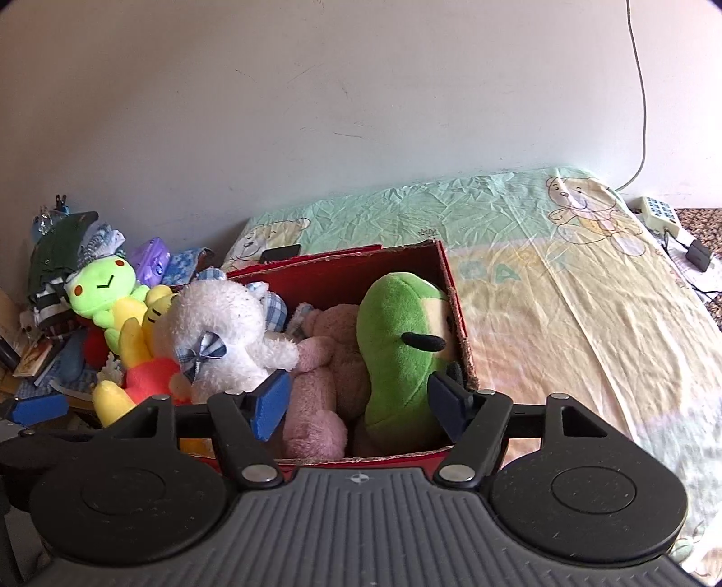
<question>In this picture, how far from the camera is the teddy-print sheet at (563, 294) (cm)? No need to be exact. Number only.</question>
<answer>37</answer>
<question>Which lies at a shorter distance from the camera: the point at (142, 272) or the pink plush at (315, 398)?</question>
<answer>pink plush at (315, 398)</answer>
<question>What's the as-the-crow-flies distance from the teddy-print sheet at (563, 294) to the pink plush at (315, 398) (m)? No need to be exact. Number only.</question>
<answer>0.33</answer>
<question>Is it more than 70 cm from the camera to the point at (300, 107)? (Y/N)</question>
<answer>N</answer>
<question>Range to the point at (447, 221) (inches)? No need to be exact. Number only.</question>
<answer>21</answer>
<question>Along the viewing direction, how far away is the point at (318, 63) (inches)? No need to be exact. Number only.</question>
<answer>20</answer>
